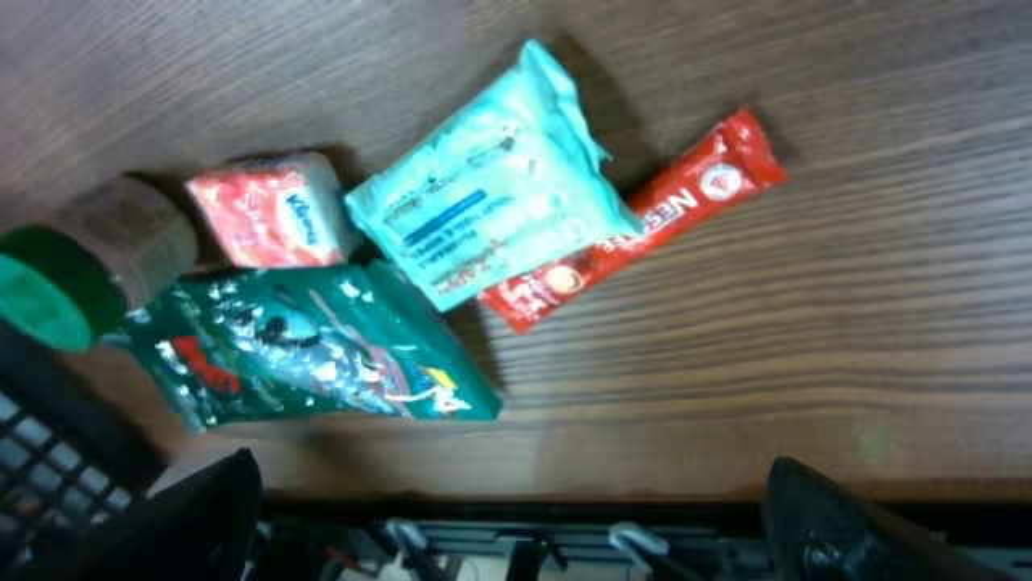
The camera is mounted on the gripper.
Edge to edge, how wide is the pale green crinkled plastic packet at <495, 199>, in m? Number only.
0.073
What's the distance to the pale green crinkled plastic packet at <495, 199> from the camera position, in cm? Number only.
22.2
